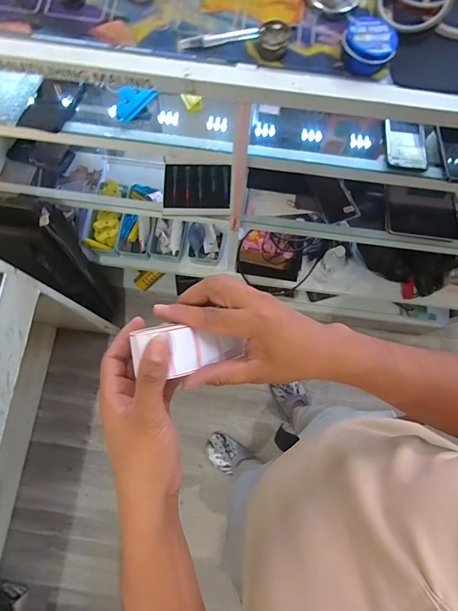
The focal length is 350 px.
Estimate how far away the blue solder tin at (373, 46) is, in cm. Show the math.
Edge pixels: (367, 15), (367, 78)
Physical size ~ 7.6 cm
Apparent size = 78 - 15 = 63 px
Depth = focal length * physical size / apparent size = 350 * 7.6 / 63 = 42.2 cm
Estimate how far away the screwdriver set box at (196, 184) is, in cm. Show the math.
Edge pixels: (163, 186), (230, 186)
Physical size ~ 17.0 cm
Apparent size = 230 - 163 = 67 px
Depth = focal length * physical size / apparent size = 350 * 17.0 / 67 = 88.8 cm
